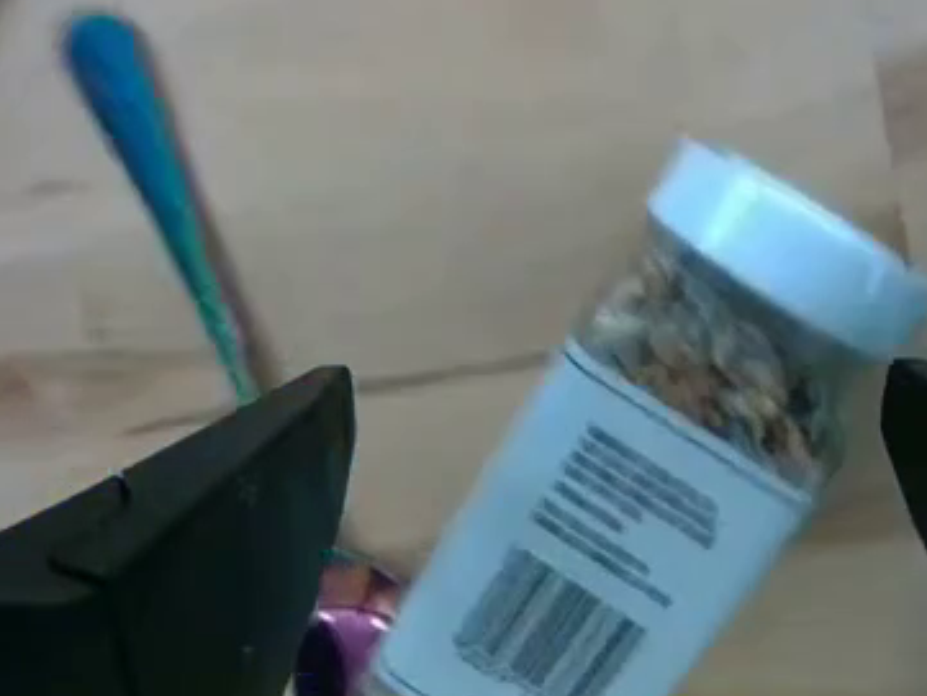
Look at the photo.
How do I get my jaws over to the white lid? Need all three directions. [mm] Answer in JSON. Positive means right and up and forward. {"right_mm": 16, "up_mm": 21, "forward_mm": 9}
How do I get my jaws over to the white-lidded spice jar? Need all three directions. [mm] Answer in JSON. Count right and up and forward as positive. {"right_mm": 5, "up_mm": -10, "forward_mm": 5}
